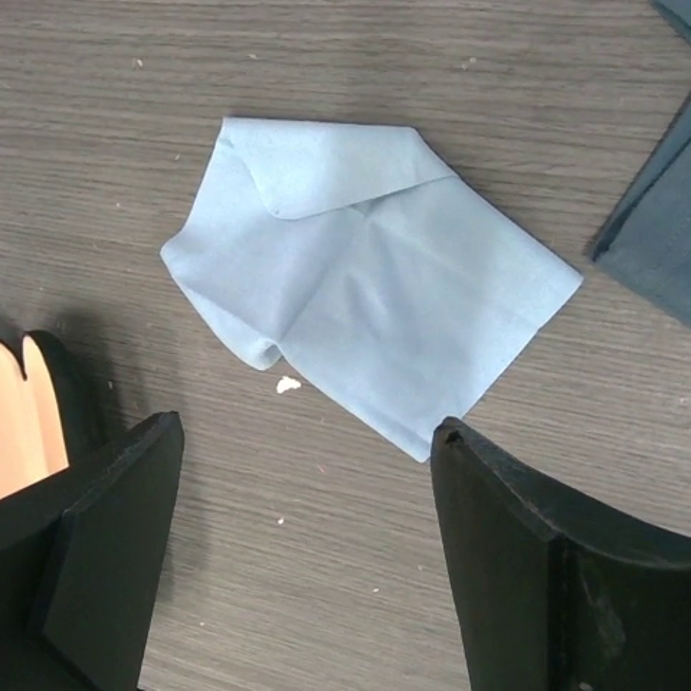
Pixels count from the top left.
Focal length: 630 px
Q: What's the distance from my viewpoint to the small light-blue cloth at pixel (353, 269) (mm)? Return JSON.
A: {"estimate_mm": 218}
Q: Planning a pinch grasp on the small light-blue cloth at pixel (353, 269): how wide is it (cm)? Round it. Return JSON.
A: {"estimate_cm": 13}
